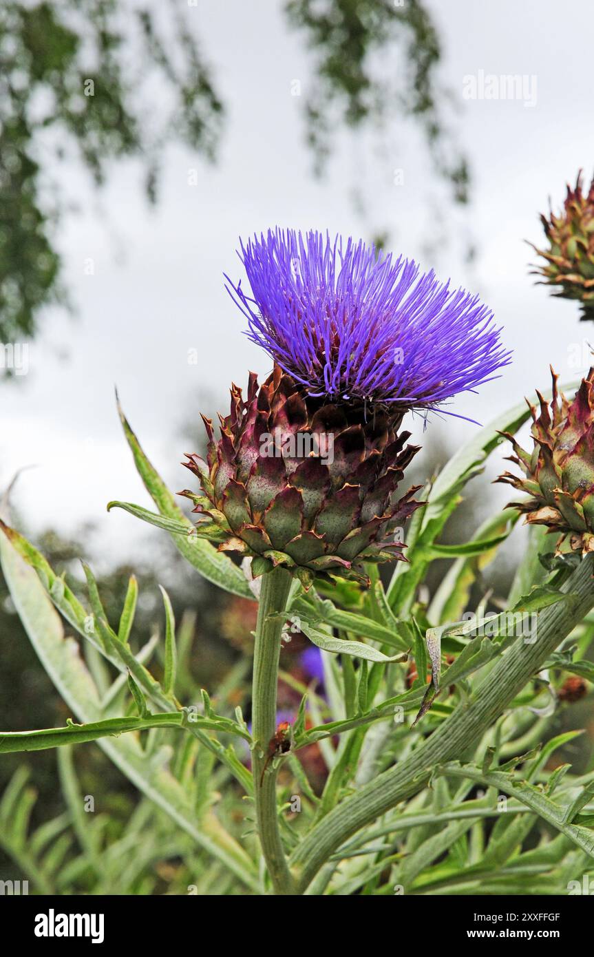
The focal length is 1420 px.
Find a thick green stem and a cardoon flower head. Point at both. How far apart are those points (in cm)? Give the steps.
Thick green stem: pixel (269, 721), depth ≈ 40.7 cm
Cardoon flower head: pixel (323, 403), depth ≈ 40.7 cm
Gap across the image ≈ 9.3 cm
Depth gap = 40.7 - 40.7 = 0.0 cm
Distance = √(gap across the image² + depth gap²) = √(9.3² + 0.0²) = 9.3 cm
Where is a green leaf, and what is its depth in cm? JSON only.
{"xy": [186, 544], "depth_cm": 43.8}
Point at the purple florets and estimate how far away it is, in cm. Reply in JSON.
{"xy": [363, 321], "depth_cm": 39.9}
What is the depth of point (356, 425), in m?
0.400
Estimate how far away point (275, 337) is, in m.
0.402
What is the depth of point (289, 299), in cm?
39.8
